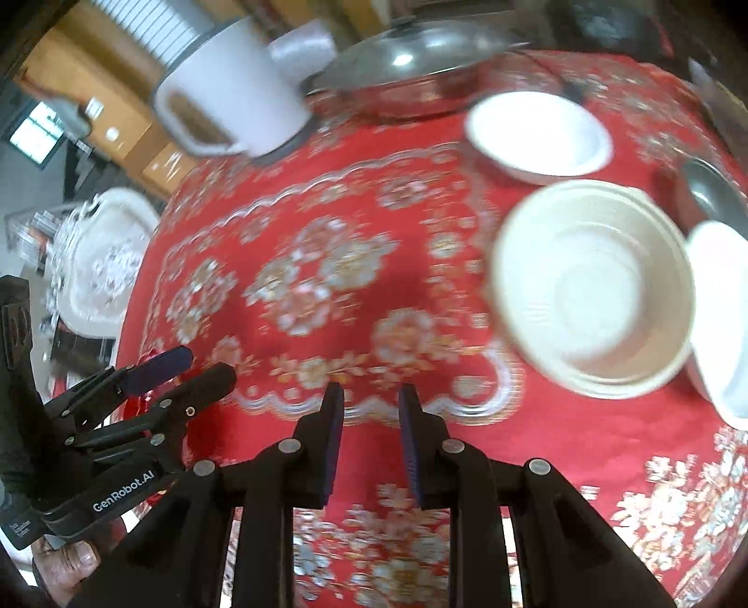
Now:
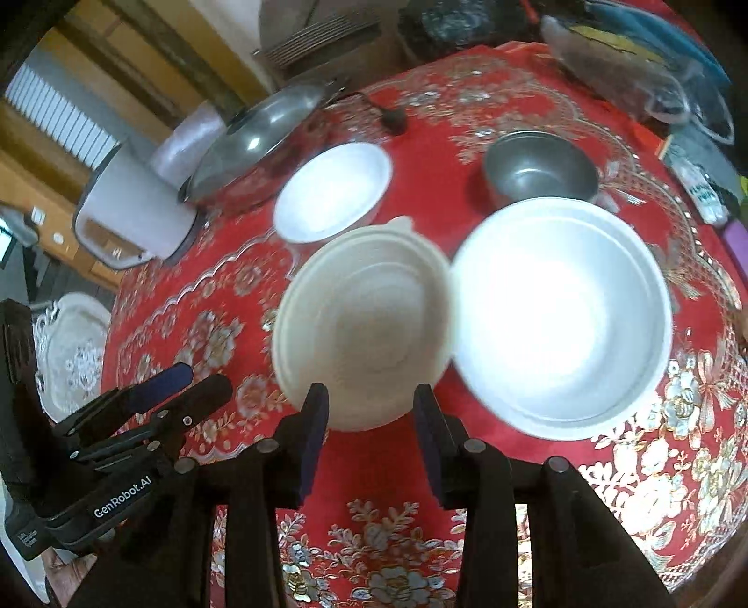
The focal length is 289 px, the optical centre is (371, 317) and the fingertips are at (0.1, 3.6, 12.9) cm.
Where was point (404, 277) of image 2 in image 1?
[624, 248]
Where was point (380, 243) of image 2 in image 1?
[617, 205]
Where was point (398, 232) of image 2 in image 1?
[640, 202]
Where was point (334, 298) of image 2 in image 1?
[548, 243]
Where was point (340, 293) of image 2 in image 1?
[553, 241]
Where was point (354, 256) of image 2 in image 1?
[584, 207]
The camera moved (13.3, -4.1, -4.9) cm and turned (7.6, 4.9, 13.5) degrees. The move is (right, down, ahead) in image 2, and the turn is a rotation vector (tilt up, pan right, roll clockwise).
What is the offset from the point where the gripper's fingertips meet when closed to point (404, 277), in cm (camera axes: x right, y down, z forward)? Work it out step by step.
Same point in image 1: (624, 248)
Lens distortion: too large to triangulate
Depth by eye ~ 21.4 cm
Right of the camera = (x - centre x) * depth / focal length = (404 - 371) * 21.4 / 289 = 2.4 cm
Down from the camera = (y - centre y) * depth / focal length = (277 - 317) * 21.4 / 289 = -3.0 cm
Offset = (right, down, depth) - fingertips = (2.4, -3.0, 21.4) - (0.1, 3.6, 12.9) = (2.3, -6.6, 8.5) cm
Is that point where the fingertips would close? no
